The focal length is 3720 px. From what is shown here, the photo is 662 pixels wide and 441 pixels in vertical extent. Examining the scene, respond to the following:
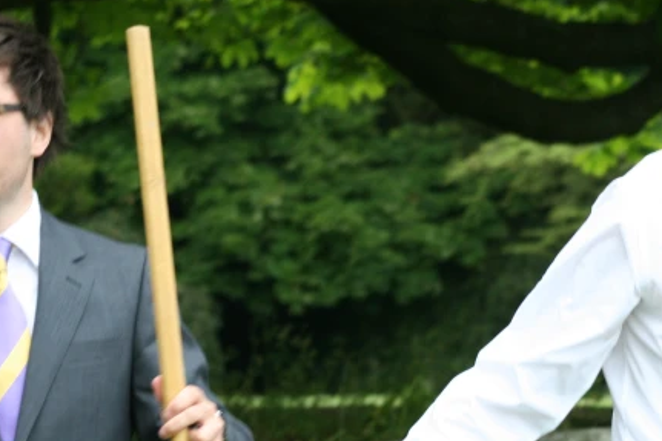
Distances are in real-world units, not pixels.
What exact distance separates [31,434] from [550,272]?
1.19 metres

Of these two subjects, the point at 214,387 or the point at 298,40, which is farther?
the point at 298,40

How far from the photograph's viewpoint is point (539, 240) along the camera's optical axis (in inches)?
2724

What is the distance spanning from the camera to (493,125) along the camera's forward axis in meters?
23.5

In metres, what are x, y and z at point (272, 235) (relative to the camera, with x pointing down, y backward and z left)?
(0.28, -68.04, 1.07)

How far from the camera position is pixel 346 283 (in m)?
69.4

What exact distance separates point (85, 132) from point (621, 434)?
61105 mm

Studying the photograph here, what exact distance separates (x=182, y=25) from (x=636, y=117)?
5.40m

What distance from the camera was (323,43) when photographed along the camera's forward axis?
28728 millimetres

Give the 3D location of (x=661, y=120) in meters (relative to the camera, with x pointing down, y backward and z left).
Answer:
(-0.85, -31.58, -2.81)

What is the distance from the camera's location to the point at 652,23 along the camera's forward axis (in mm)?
20495

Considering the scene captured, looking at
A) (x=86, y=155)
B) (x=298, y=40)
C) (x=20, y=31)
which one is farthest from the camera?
(x=86, y=155)

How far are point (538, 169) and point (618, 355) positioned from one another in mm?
59847

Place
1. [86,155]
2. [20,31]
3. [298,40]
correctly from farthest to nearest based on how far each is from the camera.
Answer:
[86,155], [298,40], [20,31]

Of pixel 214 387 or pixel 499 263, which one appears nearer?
pixel 214 387

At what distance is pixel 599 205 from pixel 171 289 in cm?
126

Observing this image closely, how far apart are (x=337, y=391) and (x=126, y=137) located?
4522cm

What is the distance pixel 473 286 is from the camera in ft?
235

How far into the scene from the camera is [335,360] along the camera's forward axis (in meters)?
23.6

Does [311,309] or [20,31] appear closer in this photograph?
[20,31]

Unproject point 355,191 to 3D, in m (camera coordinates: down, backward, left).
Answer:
(-0.55, -70.52, -0.47)

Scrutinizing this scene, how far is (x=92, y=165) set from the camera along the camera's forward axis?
173 ft

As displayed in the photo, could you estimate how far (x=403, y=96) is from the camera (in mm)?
73143
